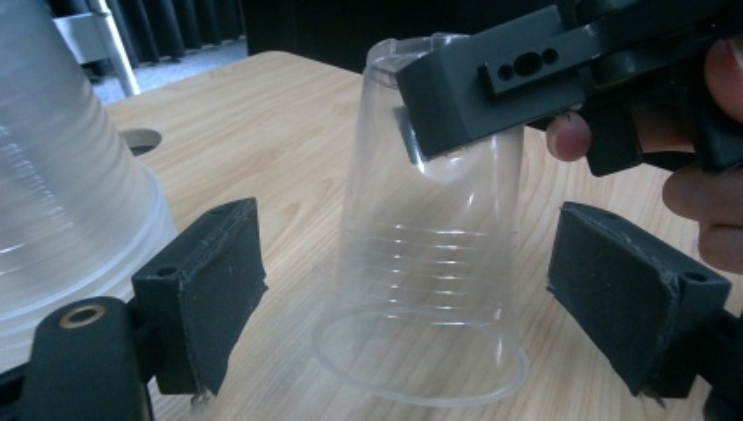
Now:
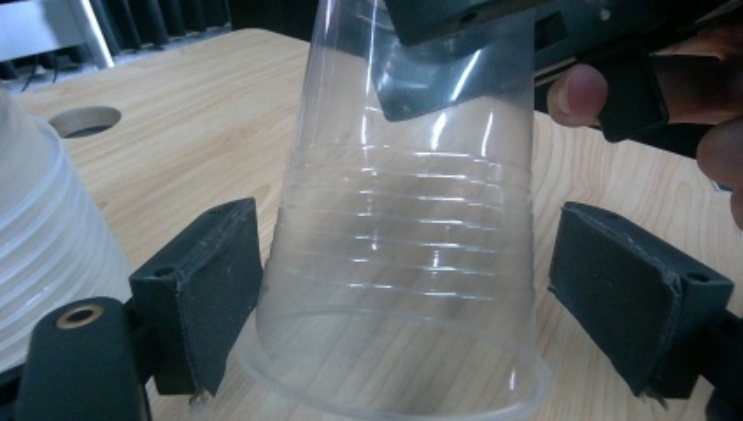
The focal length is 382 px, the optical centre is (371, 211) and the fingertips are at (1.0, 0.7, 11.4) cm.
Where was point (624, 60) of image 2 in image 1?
[608, 112]
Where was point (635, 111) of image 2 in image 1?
[616, 150]
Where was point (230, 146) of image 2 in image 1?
[261, 166]
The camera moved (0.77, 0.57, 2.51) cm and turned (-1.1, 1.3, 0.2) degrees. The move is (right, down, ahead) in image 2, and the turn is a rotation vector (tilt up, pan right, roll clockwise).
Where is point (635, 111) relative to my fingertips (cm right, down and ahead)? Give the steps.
Match in image 1: (616, 150)
Lens distortion: small
Corrected for the turn = (616, 150) rotated by (1.1, -1.3, -0.2) degrees = (604, 143)
Parallax in y = 143 - 111 = 32 px
Pixels from centre = 143 - 211 = -68 px
Depth = (focal length × move down - pixels from centre × move ahead) / parallax = (382 × 0.57 - (-68) × 2.51) / 32 = (217.74 - (-170.68)) / 32 = 388.42 / 32 = 12.1 cm
Right of the camera = (x - centre x) × depth / focal length = (635 - 371) × 12.1 / 382 = 8.4 cm
Down from the camera = (y - centre y) × depth / focal length = (111 - 211) × 12.1 / 382 = -3.2 cm
From the fingertips = (right, down, depth) - fingertips = (8.4, -3.2, 12.1) - (1.0, 0.7, 11.4) = (7.4, -3.9, 0.7) cm
If I closed now, would that point be between the fingertips? no
